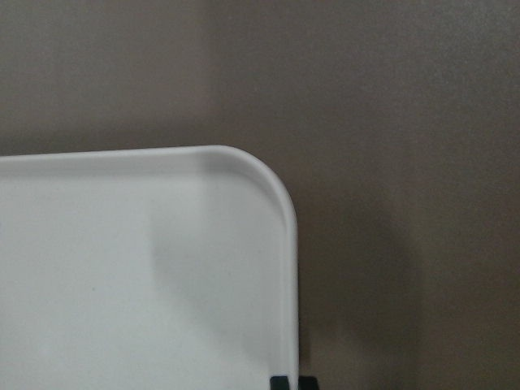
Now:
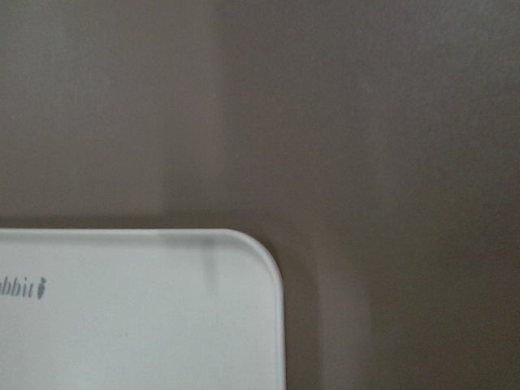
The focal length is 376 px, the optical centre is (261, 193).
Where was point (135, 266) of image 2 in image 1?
[130, 218]
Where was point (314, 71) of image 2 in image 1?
out of view
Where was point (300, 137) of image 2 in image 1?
[338, 58]
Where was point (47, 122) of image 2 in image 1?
[30, 51]
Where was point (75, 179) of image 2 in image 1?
[62, 117]
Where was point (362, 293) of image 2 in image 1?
[411, 248]
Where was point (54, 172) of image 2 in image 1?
[38, 110]
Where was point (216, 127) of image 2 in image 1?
[233, 50]
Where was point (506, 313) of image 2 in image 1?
out of view
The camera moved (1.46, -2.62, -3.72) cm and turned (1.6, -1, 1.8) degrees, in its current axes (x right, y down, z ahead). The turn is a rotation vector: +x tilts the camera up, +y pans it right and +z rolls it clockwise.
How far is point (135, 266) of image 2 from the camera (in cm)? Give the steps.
Match in image 1: (130, 218)
Lens distortion: small
With the camera's turn undone = (130, 218) rotated by (-1.6, 1, -1.8) degrees = (138, 232)
Shift in y = 232 - 266 = -34 px
Pixels from centre = 232 - 193 = 39 px
Depth = (focal length * move down - pixels from centre * move ahead) / shift = (376 * (-2.62) - 39 * (-3.72)) / (-34) = (-985.12 - (-145.08)) / (-34) = -840.04 / (-34) = 24.7 cm
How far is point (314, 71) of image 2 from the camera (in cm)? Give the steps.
Match in image 1: out of view, so can't triangulate
Estimated depth ~ 20.4 cm
